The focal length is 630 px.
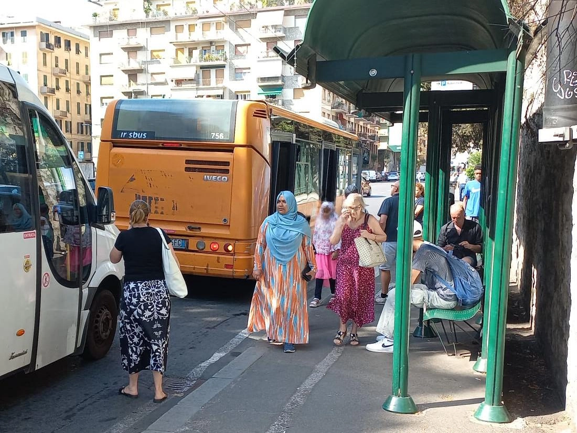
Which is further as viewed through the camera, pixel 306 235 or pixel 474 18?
pixel 306 235

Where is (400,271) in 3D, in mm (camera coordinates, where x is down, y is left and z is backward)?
(408, -835, -4772)

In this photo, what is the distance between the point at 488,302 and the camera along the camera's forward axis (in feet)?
17.8

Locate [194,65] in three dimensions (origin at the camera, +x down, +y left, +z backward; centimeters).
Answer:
(-1608, 997, -6709)

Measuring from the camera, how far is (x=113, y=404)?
5.16 meters

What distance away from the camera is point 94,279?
597cm

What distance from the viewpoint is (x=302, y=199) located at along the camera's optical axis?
11.6 metres

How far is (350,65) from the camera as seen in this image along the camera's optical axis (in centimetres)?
499

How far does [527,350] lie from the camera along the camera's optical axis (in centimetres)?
652

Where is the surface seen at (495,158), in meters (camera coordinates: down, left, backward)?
(-0.61, -2.19, -6.80)

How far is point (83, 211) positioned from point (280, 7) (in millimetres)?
62378

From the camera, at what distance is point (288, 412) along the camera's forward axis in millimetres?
4836

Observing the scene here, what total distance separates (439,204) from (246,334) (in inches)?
149

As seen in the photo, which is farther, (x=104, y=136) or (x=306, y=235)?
(x=104, y=136)

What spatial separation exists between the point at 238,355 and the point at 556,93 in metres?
3.93

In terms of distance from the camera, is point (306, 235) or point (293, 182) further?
point (293, 182)

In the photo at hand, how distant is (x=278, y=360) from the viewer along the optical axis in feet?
20.8

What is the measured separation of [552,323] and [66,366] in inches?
181

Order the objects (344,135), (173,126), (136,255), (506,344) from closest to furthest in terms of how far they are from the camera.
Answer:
1. (136,255)
2. (506,344)
3. (173,126)
4. (344,135)

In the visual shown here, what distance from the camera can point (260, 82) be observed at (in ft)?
214

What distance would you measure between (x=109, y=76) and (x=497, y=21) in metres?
71.4

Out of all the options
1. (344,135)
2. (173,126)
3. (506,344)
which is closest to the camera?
(506,344)

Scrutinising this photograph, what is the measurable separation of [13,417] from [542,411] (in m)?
4.10
